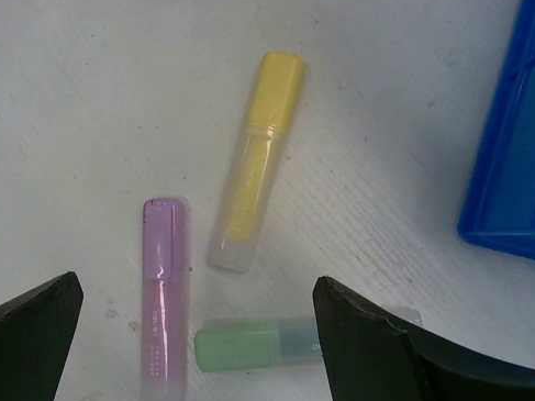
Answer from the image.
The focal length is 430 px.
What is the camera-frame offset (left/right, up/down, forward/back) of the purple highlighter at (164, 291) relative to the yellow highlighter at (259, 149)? 5.1 cm to the left / 7.5 cm down / 0.9 cm forward
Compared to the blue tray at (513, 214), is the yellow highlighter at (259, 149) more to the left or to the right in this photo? left
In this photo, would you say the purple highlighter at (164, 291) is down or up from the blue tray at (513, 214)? down
